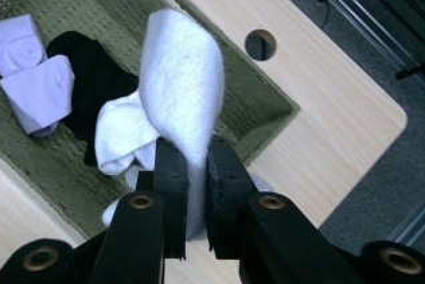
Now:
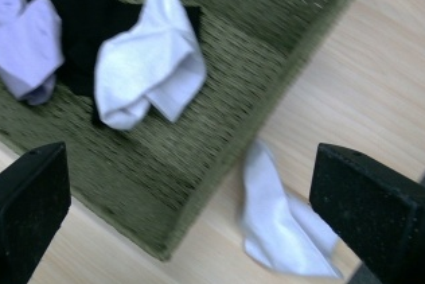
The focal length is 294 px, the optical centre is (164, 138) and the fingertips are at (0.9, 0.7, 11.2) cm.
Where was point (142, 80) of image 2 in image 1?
[133, 141]
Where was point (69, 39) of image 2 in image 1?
[78, 92]
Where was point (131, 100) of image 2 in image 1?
[122, 155]
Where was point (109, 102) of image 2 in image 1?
[105, 154]
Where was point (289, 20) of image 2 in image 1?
[245, 112]
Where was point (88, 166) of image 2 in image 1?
[74, 194]
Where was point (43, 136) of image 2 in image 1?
[40, 163]
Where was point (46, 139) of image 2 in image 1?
[43, 166]
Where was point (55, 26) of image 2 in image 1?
[70, 82]
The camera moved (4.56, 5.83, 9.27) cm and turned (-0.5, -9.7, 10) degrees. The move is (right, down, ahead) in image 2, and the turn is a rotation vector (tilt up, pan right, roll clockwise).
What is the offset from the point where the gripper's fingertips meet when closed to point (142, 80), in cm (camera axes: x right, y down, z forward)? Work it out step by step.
Match in image 1: (133, 141)
Lens distortion: small
Without the rotation = (133, 141) rotated by (0.5, 9.7, -10) degrees = (183, 139)
Shift in y = 139 - 80 = 59 px
Pixels from centre = 139 - 138 = 1 px
Depth = (focal length * move down - pixels from centre * move ahead) / shift = (294 * 5.83 - 1 * 9.27) / 59 = (1714.02 - 9.27) / 59 = 1704.75 / 59 = 28.9 cm
Right of the camera = (x - centre x) * depth / focal length = (142 - 164) * 28.9 / 294 = -2.2 cm
Down from the camera = (y - centre y) * depth / focal length = (80 - 138) * 28.9 / 294 = -5.7 cm
From the fingertips = (right, down, depth) - fingertips = (-2.2, -5.7, 28.9) - (0.9, 0.7, 11.2) = (-3.1, -6.4, 17.7) cm
Between the fingers? no
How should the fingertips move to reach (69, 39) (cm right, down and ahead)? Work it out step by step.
Match in image 1: (78, 92)
Lens distortion: small
Without the rotation = (78, 92) rotated by (0.5, 9.7, -10) degrees = (123, 102)
Shift in y = 102 - 39 = 63 px
Pixels from centre = 102 - 138 = -36 px
Depth = (focal length * move down - pixels from centre * move ahead) / shift = (294 * 5.83 - (-36) * 9.27) / 63 = (1714.02 - (-333.72)) / 63 = 2047.74 / 63 = 32.5 cm
Right of the camera ≈ -10.6 cm
Down from the camera ≈ -11.0 cm
From the fingertips = (right, down, depth) - fingertips = (-10.6, -11.0, 32.5) - (0.9, 0.7, 11.2) = (-11.5, -11.7, 21.3) cm
Between the fingers? no
